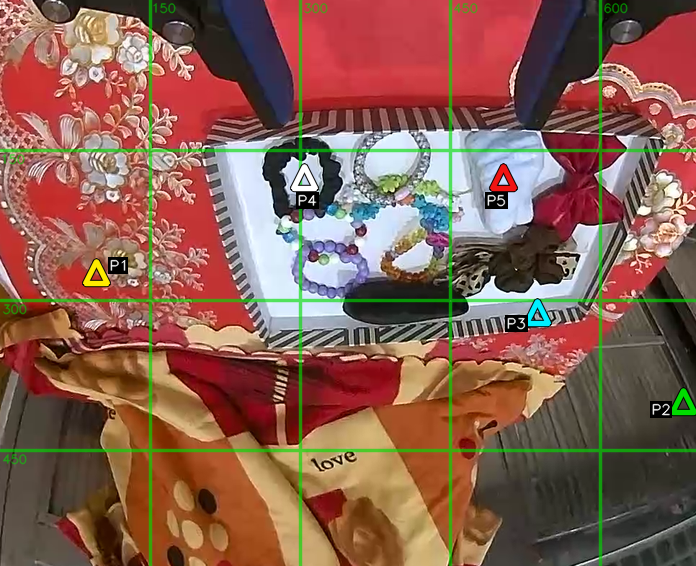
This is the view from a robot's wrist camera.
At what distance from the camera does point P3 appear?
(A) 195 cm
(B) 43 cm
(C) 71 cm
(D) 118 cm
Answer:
B
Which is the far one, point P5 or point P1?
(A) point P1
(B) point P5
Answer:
A
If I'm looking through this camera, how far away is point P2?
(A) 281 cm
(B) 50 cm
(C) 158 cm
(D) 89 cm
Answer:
D
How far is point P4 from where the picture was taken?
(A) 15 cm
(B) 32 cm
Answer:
B
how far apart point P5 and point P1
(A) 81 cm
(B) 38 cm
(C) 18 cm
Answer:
B
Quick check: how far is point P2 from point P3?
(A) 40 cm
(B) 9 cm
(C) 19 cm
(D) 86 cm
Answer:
D
